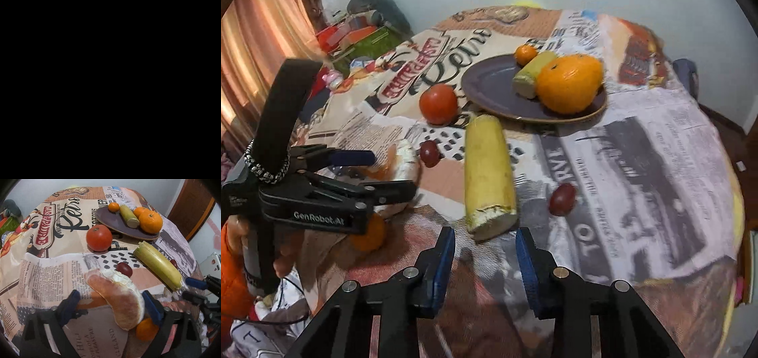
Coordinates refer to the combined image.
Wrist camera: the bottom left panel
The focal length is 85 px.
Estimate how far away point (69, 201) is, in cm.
24.6
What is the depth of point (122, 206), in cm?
21.8
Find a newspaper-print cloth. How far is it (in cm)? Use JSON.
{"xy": [55, 267], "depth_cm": 12.9}
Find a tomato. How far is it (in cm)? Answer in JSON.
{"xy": [99, 238], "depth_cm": 12.9}
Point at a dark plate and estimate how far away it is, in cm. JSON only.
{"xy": [110, 219], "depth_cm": 20.6}
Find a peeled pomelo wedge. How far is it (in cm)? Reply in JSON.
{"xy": [118, 300], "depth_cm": 10.0}
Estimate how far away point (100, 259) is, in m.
0.148
